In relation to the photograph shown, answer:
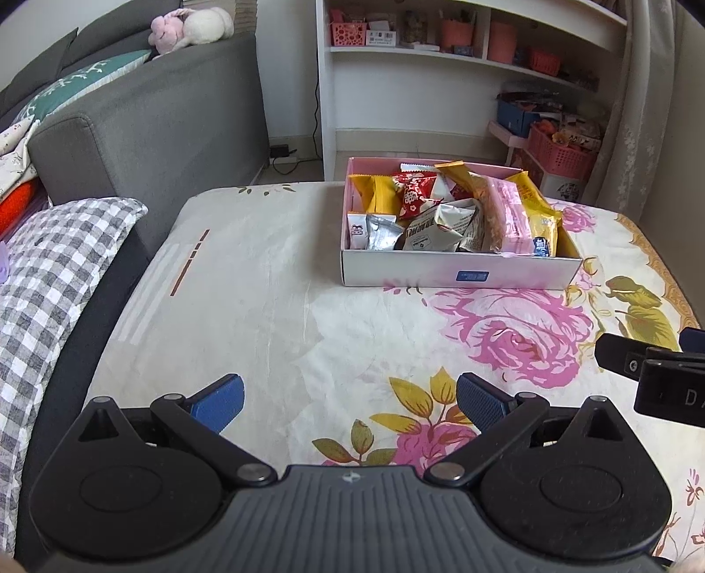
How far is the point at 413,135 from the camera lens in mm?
1159

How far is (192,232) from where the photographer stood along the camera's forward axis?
1.254 ft

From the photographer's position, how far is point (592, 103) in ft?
2.416

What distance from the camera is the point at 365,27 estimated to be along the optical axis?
73.1 cm

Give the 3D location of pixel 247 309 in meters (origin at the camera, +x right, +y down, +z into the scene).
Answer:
(-0.097, 0.009, 0.304)

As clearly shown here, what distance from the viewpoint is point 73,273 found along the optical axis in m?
0.272

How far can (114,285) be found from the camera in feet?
1.163

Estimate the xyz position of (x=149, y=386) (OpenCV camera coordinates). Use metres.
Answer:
(-0.180, 0.078, 0.249)

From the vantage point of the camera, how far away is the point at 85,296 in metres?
0.280

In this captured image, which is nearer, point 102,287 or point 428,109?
point 102,287

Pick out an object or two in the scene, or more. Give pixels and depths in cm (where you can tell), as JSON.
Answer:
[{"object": "floral cloth", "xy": [273, 308], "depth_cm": 30.4}, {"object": "yellow biscuit packet", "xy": [539, 216], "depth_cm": 30.7}, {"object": "red packet", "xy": [414, 194], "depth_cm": 31.7}, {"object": "pink-and-white plush toy", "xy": [191, 26]}, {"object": "checked cushion", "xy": [48, 273]}, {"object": "long pink packet", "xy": [506, 220], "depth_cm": 27.8}]

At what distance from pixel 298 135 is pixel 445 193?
3.144 ft

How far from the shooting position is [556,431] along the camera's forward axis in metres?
0.080

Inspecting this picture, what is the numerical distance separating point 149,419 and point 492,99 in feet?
4.558

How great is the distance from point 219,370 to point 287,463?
10.2 cm

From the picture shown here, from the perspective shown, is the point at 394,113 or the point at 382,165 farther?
the point at 394,113

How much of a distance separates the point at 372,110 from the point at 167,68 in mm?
850

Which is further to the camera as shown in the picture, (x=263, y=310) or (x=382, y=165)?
(x=382, y=165)
